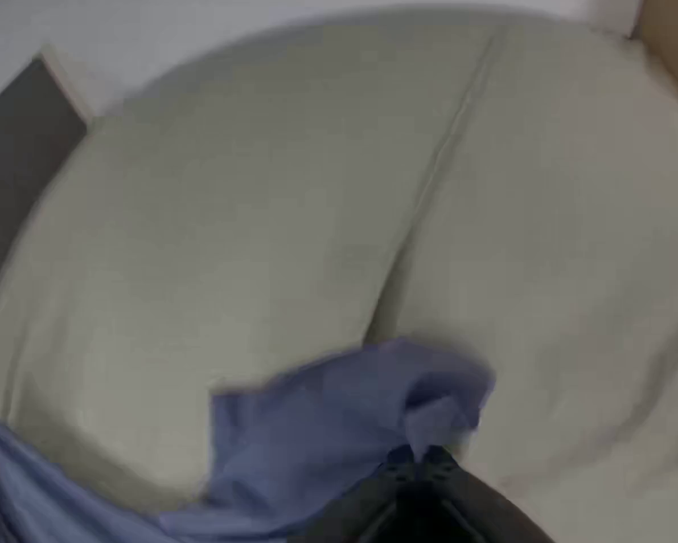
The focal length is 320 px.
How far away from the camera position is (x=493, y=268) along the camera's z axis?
17.2 cm

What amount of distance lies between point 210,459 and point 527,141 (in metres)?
0.321

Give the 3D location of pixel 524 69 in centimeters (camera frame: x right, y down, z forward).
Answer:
(19.5, -24.6, 29.0)

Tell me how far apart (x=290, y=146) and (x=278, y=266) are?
135 millimetres

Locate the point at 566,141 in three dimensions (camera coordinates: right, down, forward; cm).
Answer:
(18.2, -11.9, 21.4)

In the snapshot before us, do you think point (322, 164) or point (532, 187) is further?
point (322, 164)

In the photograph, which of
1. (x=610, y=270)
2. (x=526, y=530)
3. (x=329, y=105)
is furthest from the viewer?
(x=329, y=105)

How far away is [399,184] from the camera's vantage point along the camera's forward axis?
0.739ft

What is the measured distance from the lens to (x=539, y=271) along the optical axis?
163mm

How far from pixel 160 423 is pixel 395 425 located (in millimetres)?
161

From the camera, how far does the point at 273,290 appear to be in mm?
208

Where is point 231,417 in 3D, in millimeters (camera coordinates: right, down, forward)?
(-66, 81, 170)

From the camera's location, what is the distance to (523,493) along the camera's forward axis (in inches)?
4.27

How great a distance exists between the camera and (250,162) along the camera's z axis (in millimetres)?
296

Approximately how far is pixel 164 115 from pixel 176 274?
0.409 metres

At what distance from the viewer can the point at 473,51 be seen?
33.5cm

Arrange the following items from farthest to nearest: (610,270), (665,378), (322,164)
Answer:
(322,164) → (610,270) → (665,378)

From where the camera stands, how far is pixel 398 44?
1.258 ft

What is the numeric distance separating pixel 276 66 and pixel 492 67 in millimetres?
313

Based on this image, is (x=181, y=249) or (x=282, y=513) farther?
(x=181, y=249)

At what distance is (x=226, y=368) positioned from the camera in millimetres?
190

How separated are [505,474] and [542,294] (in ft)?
0.331

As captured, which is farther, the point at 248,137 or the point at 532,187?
the point at 248,137
